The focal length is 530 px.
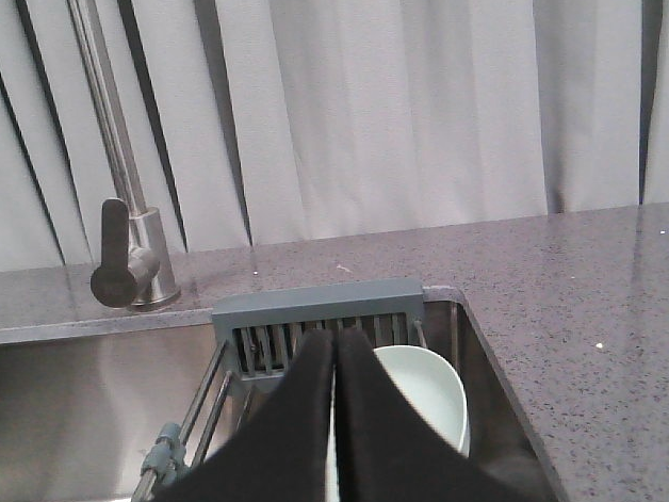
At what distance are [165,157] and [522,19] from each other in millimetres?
422

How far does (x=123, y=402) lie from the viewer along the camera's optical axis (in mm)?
524

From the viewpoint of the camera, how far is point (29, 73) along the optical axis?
59.6 centimetres

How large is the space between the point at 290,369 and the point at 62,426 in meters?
0.53

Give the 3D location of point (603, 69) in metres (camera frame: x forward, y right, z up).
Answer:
(0.565, 0.287, 0.194)

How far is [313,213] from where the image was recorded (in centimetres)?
64.2

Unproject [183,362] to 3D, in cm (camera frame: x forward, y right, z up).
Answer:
(50.9, -14.3, -10.7)

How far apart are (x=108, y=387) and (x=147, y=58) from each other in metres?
0.35

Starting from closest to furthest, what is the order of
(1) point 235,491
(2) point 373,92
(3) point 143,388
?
(1) point 235,491
(3) point 143,388
(2) point 373,92

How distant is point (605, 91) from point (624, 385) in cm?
38.1

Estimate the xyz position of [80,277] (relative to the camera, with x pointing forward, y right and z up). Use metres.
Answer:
(0.620, -0.295, -0.031)

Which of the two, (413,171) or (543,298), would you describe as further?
(413,171)

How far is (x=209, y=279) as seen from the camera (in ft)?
1.85

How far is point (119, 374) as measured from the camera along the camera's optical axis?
516mm

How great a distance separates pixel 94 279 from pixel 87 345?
93 millimetres

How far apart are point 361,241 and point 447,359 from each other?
0.19 metres

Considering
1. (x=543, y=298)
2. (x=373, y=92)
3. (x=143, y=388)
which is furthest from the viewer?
(x=373, y=92)

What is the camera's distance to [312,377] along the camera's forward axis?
3.68 inches

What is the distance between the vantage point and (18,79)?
0.60 metres

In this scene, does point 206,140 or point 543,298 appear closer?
point 543,298

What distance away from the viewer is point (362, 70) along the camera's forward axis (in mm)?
577

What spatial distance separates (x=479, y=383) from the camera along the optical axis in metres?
0.39

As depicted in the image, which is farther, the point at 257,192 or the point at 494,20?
the point at 257,192
